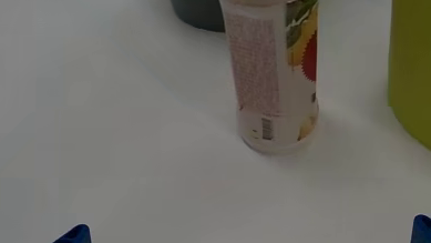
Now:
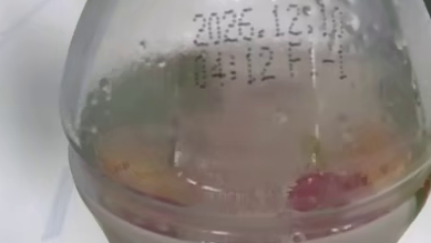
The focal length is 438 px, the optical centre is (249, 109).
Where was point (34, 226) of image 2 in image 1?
out of view
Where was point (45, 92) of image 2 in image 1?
out of view
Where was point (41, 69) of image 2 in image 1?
out of view
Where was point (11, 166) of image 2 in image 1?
out of view
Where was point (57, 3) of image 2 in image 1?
out of view
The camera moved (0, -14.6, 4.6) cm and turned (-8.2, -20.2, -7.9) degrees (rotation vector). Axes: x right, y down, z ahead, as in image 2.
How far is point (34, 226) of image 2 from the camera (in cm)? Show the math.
Same point in image 1: out of view, so can't triangulate
Depth by eye ≈ 40.8 cm
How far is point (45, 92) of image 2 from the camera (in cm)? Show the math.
Same point in image 1: out of view, so can't triangulate
Depth by eye ≈ 53.6 cm
